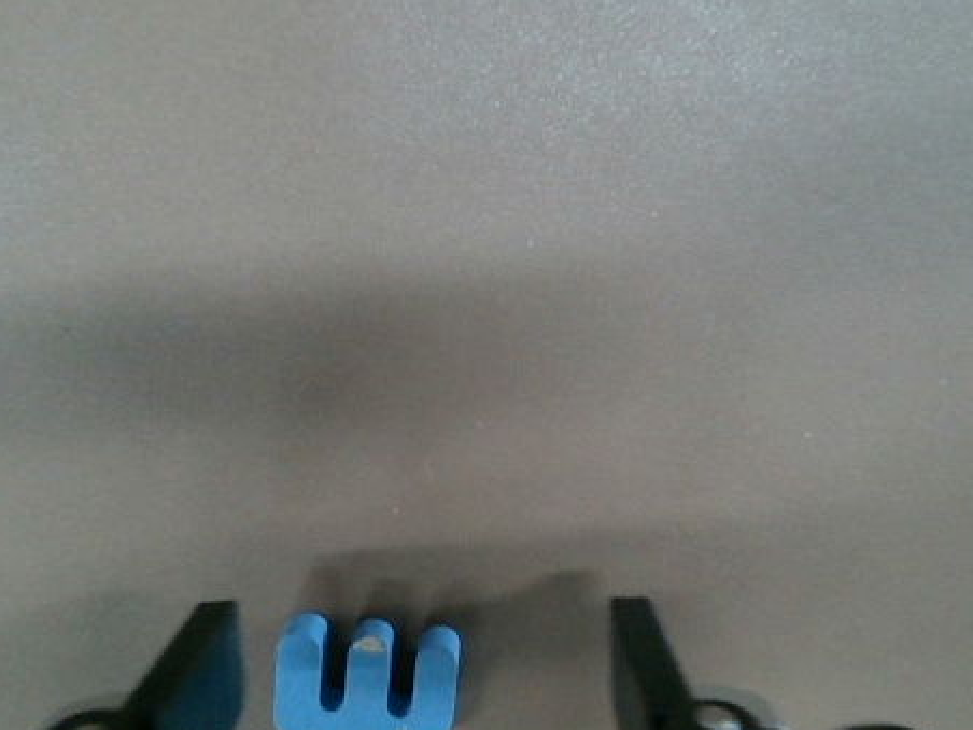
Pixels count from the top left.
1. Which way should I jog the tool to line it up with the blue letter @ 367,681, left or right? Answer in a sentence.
Aligning the TCP with the blue letter @ 367,681 requires a shift to the left.
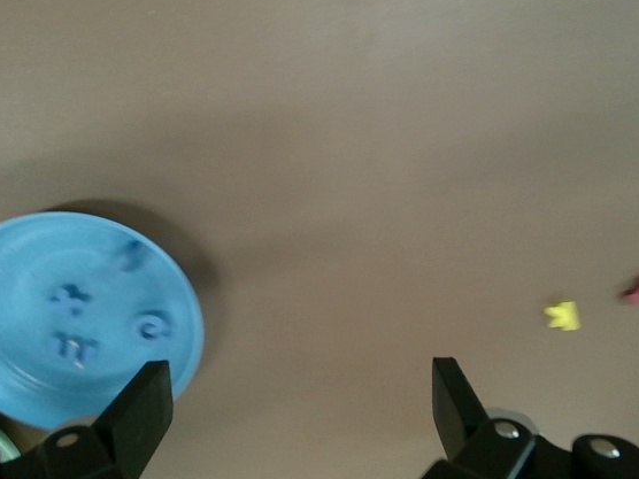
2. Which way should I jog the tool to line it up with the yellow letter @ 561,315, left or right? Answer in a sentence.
Aligning the TCP with the yellow letter @ 561,315 requires a shift to the right.
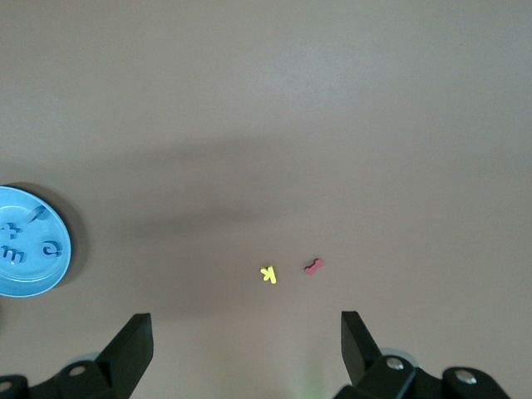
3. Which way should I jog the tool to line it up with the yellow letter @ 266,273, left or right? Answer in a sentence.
Aligning the TCP with the yellow letter @ 266,273 requires a shift to the right.
